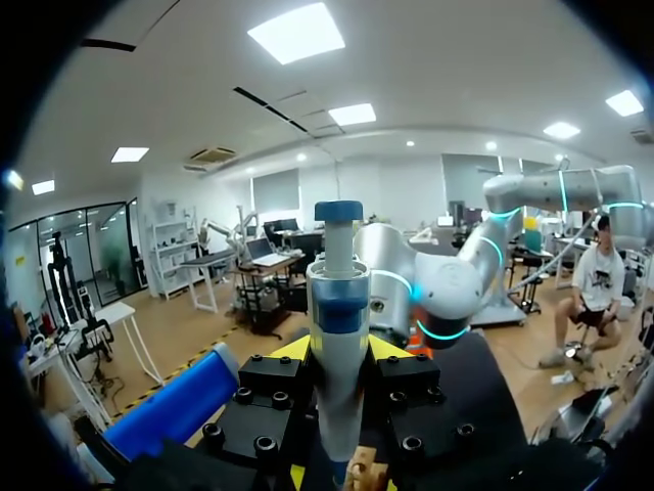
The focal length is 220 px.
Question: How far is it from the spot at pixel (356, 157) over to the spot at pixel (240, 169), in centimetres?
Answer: Roughly 280 cm.

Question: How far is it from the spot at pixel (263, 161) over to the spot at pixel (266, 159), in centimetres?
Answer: Roughly 14 cm.

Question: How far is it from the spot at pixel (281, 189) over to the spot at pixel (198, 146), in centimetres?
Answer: Roughly 304 cm.

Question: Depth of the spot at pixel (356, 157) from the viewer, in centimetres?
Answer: The depth is 492 cm.

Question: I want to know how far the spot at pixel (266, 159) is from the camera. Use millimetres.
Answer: I'd say 4091 mm.

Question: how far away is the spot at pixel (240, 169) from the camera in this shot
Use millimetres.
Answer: 4489 mm.

